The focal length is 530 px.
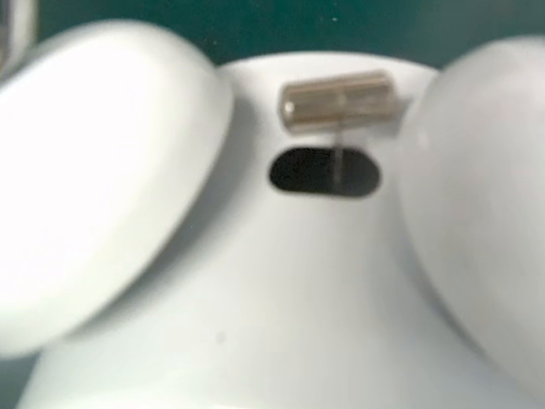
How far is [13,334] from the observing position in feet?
0.215

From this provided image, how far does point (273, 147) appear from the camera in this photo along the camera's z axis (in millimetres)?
76

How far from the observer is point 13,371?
14.6 centimetres

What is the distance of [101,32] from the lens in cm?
7.4

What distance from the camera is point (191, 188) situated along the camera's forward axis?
0.220 feet
